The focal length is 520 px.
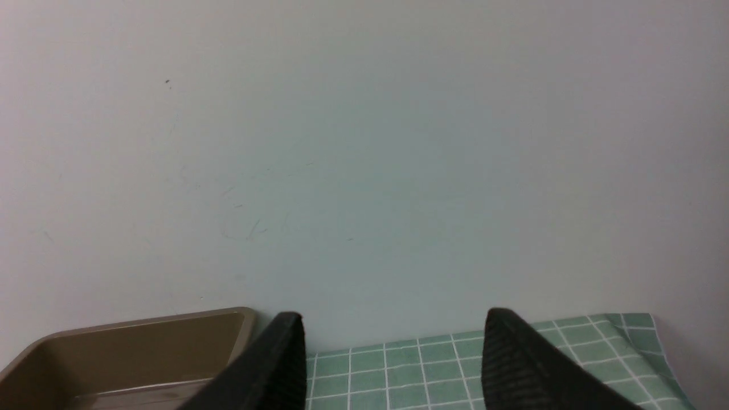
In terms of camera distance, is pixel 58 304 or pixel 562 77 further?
pixel 58 304

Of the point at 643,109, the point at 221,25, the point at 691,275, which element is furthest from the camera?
the point at 691,275

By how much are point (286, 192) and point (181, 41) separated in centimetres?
21.2

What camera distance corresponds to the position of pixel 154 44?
0.589m

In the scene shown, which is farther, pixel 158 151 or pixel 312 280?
pixel 312 280

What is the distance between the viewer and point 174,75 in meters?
0.603

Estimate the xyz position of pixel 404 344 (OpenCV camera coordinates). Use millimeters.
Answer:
(40, 182, 723)

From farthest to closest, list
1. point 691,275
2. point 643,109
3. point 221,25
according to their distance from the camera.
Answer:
1. point 691,275
2. point 643,109
3. point 221,25

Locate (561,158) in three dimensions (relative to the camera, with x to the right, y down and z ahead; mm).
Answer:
(239, -73, 667)

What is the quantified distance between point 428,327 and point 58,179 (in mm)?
522

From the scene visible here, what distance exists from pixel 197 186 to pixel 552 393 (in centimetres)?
62.9

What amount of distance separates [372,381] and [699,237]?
490 millimetres

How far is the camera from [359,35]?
59.7 cm

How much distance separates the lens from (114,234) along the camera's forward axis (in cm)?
66.8

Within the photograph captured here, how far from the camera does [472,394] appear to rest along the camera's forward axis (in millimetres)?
609

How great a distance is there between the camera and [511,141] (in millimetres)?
656

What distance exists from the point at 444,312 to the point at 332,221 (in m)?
0.213

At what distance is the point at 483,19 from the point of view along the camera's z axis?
0.597 metres

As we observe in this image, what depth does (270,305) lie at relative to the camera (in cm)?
72.2

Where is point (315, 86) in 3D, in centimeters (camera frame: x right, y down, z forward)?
(-7.2, -15.2, 61.7)

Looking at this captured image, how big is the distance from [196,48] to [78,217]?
0.267 metres

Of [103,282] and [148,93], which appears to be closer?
[148,93]

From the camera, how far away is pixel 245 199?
2.175 ft
